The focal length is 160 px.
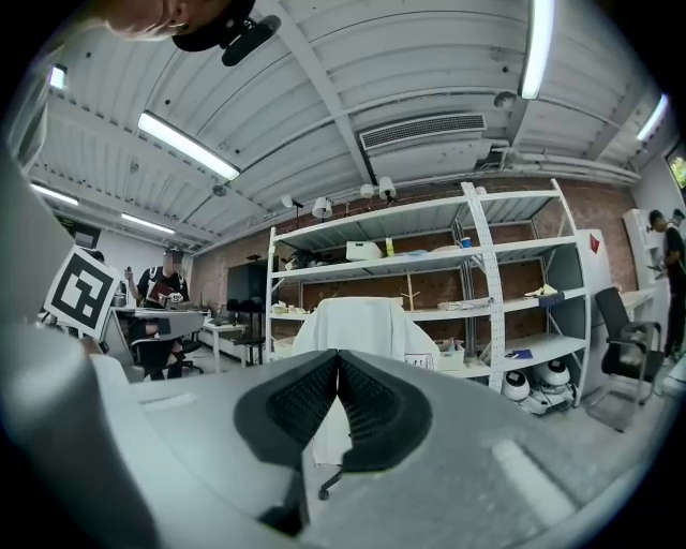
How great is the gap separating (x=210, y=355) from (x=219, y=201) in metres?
2.913

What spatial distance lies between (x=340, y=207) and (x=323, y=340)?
6.728ft

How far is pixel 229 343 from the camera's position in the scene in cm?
258.2

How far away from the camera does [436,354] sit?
0.452 metres

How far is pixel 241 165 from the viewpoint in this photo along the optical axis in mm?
1702

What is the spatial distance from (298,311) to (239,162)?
1.992m

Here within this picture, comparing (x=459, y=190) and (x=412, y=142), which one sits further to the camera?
(x=459, y=190)

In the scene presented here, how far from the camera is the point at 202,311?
255.7 centimetres

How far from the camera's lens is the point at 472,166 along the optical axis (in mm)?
1357

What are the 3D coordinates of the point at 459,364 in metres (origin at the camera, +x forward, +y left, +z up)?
(0.850, -0.800, -0.621)

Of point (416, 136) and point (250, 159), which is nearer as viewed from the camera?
point (416, 136)

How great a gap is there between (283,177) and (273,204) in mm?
730

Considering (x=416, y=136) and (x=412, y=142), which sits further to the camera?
(x=412, y=142)

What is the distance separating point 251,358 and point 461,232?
3.123 meters

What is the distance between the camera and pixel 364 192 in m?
1.400

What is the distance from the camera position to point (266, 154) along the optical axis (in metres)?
1.631

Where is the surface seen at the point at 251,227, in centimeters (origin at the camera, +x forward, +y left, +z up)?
(273.6, 164.0, 80.8)

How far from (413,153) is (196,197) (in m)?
3.286

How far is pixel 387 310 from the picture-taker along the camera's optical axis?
1.649 feet

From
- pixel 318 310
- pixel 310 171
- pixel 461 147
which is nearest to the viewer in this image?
pixel 318 310

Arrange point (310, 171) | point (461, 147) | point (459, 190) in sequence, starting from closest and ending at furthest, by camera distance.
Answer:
point (461, 147) → point (459, 190) → point (310, 171)

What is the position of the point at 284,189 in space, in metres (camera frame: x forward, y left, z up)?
(2.302, 0.861, 1.284)

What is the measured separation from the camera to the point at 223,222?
119.46 inches
